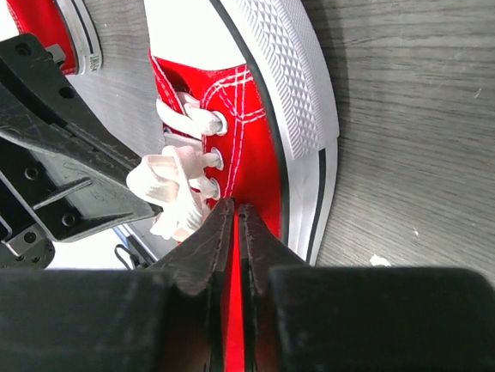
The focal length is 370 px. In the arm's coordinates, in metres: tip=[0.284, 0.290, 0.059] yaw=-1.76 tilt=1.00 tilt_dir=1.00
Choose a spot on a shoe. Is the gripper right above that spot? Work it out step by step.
Shoe: at (46, 7)
Going straight down, the gripper lands at: (315, 174)
Error right in the image ~ -0.314 m
Error up in the image ~ 0.036 m
Image right, in the arm's axes = (cos(yaw), sin(yaw)) = (cos(-1.76), sin(-1.76)) = (-0.188, -0.982)
Image up, in the arm's axes = (-sin(yaw), cos(yaw)) = (0.982, -0.188)
Move = error right * image right + error up * image up = -0.314 * (-0.188, -0.982) + 0.036 * (0.982, -0.188) = (0.094, 0.302) m
Target = tip + move = (0.284, 0.290) + (0.094, 0.302) = (0.378, 0.592) m
Distance to move = sqrt(0.094**2 + 0.302**2) = 0.316 m
Lined up (within 0.02 m)? 0.316 >= 0.02, so no
